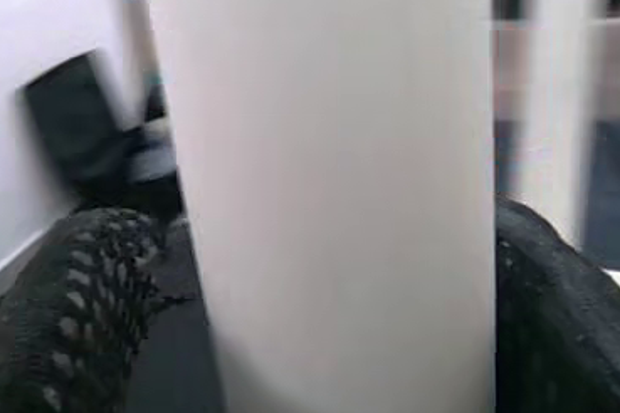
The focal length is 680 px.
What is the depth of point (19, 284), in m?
0.08
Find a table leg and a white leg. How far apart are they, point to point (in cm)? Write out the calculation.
Table leg: pixel (340, 234), depth ≈ 6.1 cm
White leg: pixel (323, 203), depth ≈ 6.1 cm
Difference in the image plane ≈ 0.3 cm
Depth difference = 6.1 - 6.1 = 0.0 cm
Straight-line distance = √(difference in the image plane² + depth difference²) = √(0.3² + 0.0²) = 0.3 cm
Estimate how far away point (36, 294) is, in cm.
7.1
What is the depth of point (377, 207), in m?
0.06
